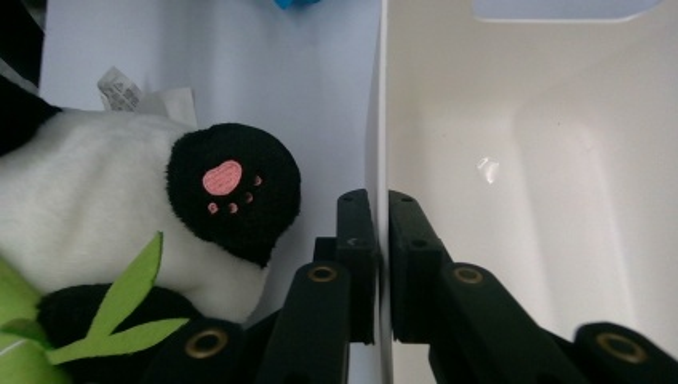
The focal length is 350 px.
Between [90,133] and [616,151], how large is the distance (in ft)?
0.907

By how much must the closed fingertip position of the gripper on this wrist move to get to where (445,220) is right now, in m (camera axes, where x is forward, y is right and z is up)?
(0.101, 0.056, -0.011)

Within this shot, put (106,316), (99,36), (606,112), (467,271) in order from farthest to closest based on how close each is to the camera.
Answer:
(99,36) > (606,112) > (106,316) > (467,271)

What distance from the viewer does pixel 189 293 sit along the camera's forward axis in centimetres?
13.9

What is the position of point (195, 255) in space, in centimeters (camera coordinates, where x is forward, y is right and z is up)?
(14.0, -5.8, -2.5)

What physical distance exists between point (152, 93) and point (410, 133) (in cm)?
18.9

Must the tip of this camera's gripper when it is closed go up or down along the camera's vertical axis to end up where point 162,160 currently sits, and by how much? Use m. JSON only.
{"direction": "up", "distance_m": 0.019}

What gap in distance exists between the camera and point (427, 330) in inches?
2.99

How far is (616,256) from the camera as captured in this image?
203 mm

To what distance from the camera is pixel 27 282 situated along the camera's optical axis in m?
0.120

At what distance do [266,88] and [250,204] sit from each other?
0.161 meters

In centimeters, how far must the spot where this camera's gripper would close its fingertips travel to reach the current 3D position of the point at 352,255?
3.9

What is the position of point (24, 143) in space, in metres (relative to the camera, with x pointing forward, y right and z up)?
(0.137, -0.125, 0.019)

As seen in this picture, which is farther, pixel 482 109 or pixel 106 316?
pixel 482 109

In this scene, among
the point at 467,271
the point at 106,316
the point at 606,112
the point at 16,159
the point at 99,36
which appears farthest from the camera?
the point at 99,36

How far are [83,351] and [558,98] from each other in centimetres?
25.5

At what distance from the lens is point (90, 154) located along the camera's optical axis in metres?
0.134

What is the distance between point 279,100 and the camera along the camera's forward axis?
0.834 ft

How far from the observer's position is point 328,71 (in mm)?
260

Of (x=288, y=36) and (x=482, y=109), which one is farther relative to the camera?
(x=288, y=36)

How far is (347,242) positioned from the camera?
77mm

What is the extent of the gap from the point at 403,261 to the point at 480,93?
17.3cm

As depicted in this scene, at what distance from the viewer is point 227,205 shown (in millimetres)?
118

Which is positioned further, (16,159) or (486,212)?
(486,212)

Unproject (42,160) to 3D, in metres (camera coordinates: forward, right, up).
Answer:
(0.132, -0.113, 0.012)

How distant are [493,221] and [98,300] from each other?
0.658 feet

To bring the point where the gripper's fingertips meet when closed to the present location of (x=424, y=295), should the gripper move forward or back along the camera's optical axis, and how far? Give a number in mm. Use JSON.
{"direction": "back", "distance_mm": 38}
